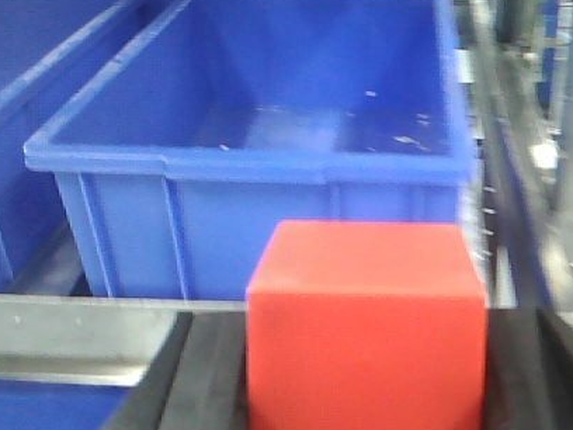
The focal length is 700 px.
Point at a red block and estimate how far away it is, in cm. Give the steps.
Pixel: (367, 346)
Edge pixels: (247, 362), (485, 367)
Size in the image = sqrt((485 - 247)**2 + (367 - 362)**2) = 238 px
Physical size ~ 3.4 cm
Distance = focal length * physical size / size in the image = 700 * 3.4 / 238 = 10.0 cm
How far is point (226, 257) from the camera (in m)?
0.616
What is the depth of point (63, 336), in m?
0.651
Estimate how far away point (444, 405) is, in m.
0.101
